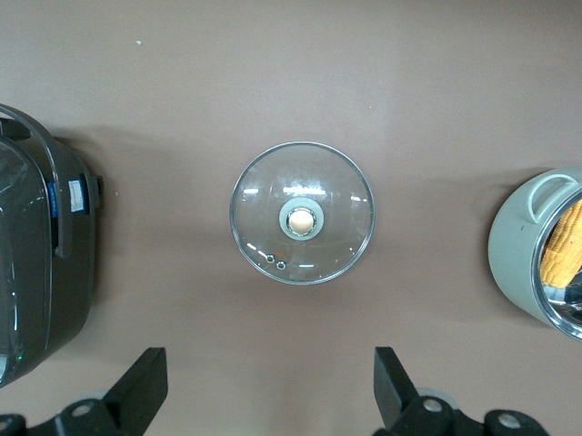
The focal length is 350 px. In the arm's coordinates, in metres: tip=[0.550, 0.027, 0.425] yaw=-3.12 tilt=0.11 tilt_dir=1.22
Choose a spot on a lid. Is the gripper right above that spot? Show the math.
Lid: pixel (302, 204)
Spot straight below the gripper: (297, 215)
Offset right in the picture ≈ 0.007 m
Offset up in the picture ≈ 0.012 m
Picture right, in the arm's axes = (cos(yaw), sin(yaw)) = (cos(-3.12), sin(-3.12)) = (-1.000, -0.022)
Picture up, in the arm's axes = (-sin(yaw), cos(yaw)) = (0.022, -1.000)
Move = offset right × picture right + offset up × picture up = 0.007 × (-1.000, -0.022) + 0.012 × (0.022, -1.000) = (-0.007, -0.012) m
New position = tip + move = (0.550, 0.027) + (-0.007, -0.012) = (0.543, 0.015) m
Distance to move = √((-0.007)² + (-0.012)²) = 0.014 m
Lined up (within 0.02 m)? 0.014 < 0.02, so yes
